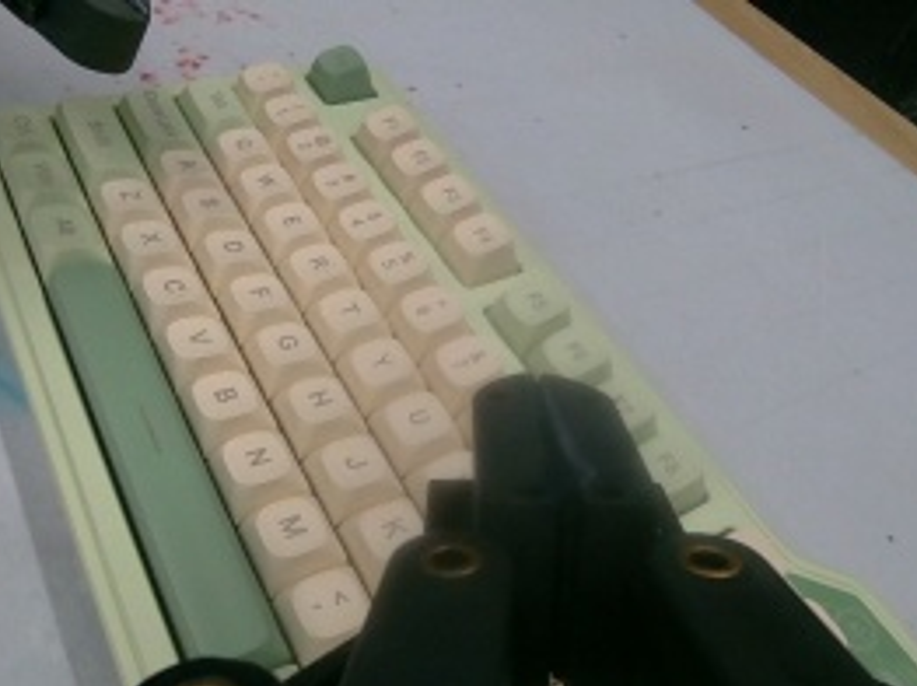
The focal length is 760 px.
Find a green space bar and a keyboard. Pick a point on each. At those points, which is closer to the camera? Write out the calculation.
Green space bar: pixel (204, 579), depth ≈ 14.9 cm
Keyboard: pixel (271, 285), depth ≈ 19.8 cm
Depths: 14.9 < 19.8
Closer to the camera: green space bar
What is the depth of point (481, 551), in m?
0.07
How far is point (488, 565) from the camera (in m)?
0.07
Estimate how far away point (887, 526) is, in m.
0.23
